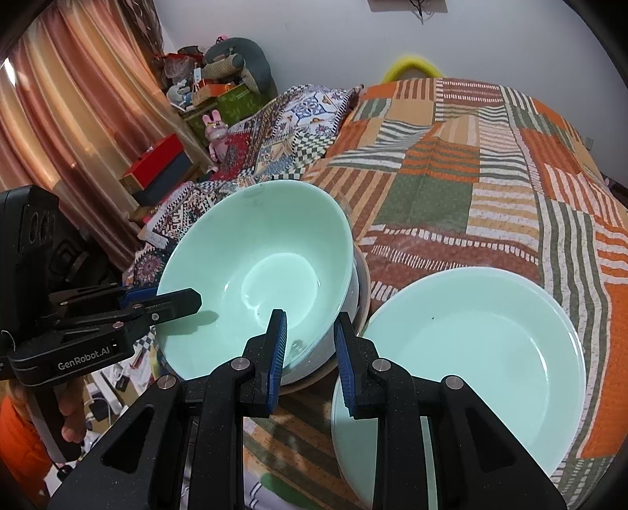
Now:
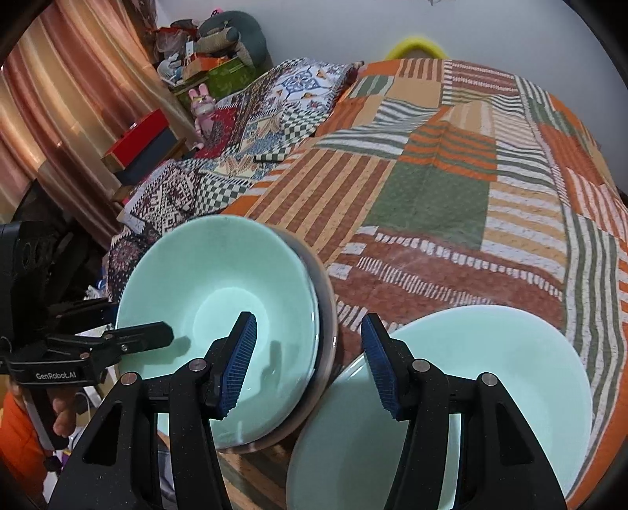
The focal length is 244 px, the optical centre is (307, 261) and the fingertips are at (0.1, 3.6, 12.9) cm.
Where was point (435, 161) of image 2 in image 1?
[428, 171]
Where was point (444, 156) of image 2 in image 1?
[435, 166]
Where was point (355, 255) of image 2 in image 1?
[369, 245]
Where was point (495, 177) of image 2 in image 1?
[478, 179]
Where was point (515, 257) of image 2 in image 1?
[494, 235]
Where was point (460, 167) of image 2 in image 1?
[448, 174]
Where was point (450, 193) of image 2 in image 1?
[440, 195]
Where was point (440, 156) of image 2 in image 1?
[432, 166]
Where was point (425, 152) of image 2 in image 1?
[420, 164]
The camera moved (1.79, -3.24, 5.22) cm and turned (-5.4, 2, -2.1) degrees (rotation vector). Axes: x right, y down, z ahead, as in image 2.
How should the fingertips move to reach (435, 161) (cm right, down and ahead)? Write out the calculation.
In image 1: (428, 171)
Lens distortion: too large to triangulate
Estimated depth ≈ 22.3 cm
Right of the camera ≈ 14.1 cm
Down from the camera ≈ -10.9 cm
From the fingertips = (right, down, depth) - fingertips = (14.1, -10.9, 22.3) - (0.1, 3.6, 12.9) = (14.0, -14.5, 9.4) cm
Is that point where the fingertips would close? no
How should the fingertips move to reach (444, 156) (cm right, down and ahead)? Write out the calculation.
In image 1: (435, 166)
Lens distortion: too large to triangulate
Estimated depth ≈ 22.3 cm
Right of the camera ≈ 15.4 cm
Down from the camera ≈ -11.8 cm
From the fingertips = (right, down, depth) - fingertips = (15.4, -11.8, 22.3) - (0.1, 3.6, 12.9) = (15.3, -15.4, 9.4) cm
Is that point where the fingertips would close? no
